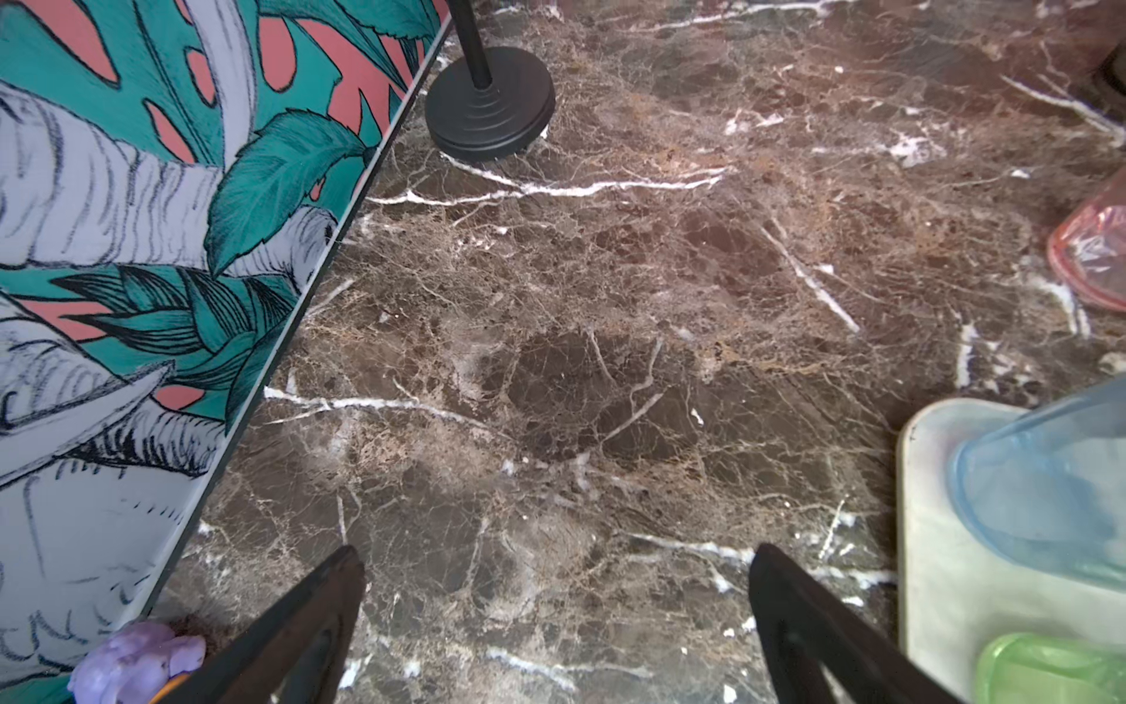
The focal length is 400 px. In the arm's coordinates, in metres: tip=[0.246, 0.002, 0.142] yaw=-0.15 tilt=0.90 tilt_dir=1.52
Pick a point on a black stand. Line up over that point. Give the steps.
Black stand: pixel (490, 101)
Where the gripper would land: (577, 548)
Error right in the picture ≈ -0.059 m
Error up in the picture ≈ 0.309 m
Picture right, in the arm's axes = (cos(yaw), sin(yaw)) = (cos(-0.15), sin(-0.15)) = (0.989, -0.149)
Picture up, in the arm's axes = (-sin(yaw), cos(yaw)) = (0.149, 0.989)
Move = error right * picture right + error up * picture up = -0.059 * (0.989, -0.149) + 0.309 * (0.149, 0.989) = (-0.012, 0.314) m
Target = tip + move = (0.246, 0.002) + (-0.012, 0.314) = (0.234, 0.316) m
Distance to move = sqrt((-0.012)^2 + 0.314^2) = 0.314 m
Lined up already (within 0.02 m)? 0.314 >= 0.02, so no
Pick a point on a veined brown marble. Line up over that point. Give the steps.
Veined brown marble: pixel (627, 345)
Where the gripper would land: (577, 548)
Error right in the picture ≈ 0.036 m
Error up in the picture ≈ 0.110 m
Picture right, in the arm's axes = (cos(yaw), sin(yaw)) = (cos(-0.15), sin(-0.15)) = (0.989, -0.149)
Picture up, in the arm's axes = (-sin(yaw), cos(yaw)) = (0.149, 0.989)
Move = error right * picture right + error up * picture up = 0.036 * (0.989, -0.149) + 0.110 * (0.149, 0.989) = (0.052, 0.103) m
Target = tip + move = (0.246, 0.002) + (0.052, 0.103) = (0.298, 0.105) m
Distance to move = sqrt(0.052^2 + 0.103^2) = 0.115 m
Lined up already (within 0.02 m)? 0.115 >= 0.02, so no
